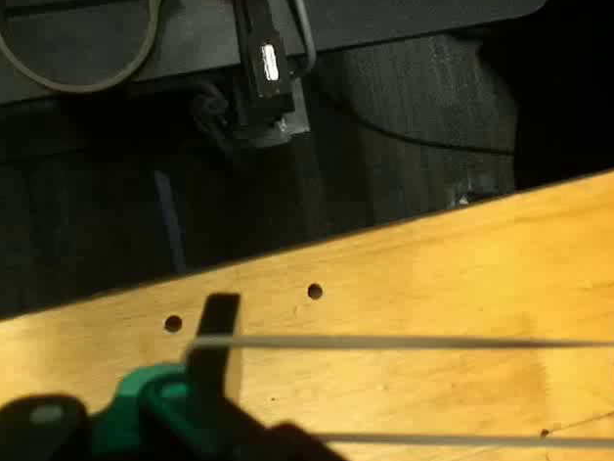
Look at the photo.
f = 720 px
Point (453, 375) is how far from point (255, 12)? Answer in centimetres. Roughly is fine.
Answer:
25 cm
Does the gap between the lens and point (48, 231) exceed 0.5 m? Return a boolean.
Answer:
True
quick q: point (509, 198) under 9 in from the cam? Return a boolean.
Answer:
False
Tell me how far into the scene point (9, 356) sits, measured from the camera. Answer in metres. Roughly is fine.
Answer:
0.37 m
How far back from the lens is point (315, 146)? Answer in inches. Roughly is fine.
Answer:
46 in
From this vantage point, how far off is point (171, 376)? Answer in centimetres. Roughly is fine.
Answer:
12 cm
